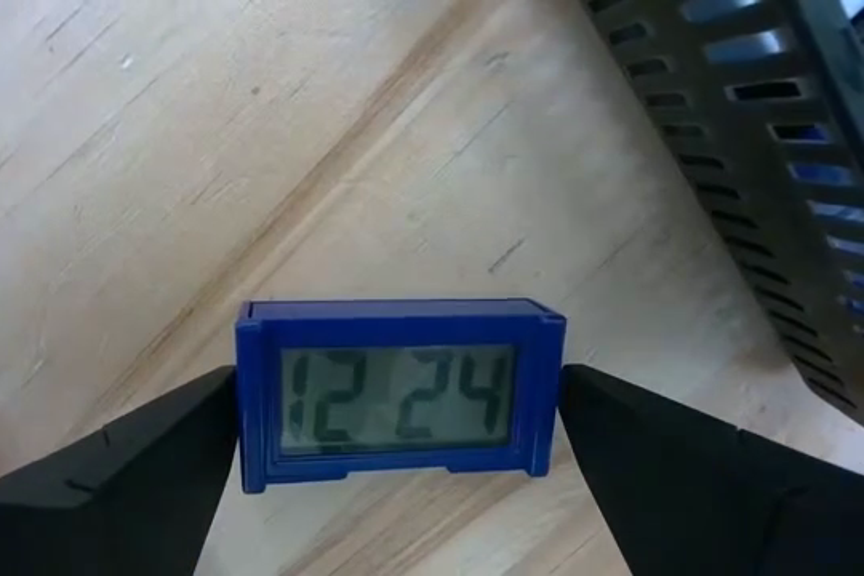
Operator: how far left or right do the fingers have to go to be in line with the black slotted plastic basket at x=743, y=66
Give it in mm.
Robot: Right by 44 millimetres.
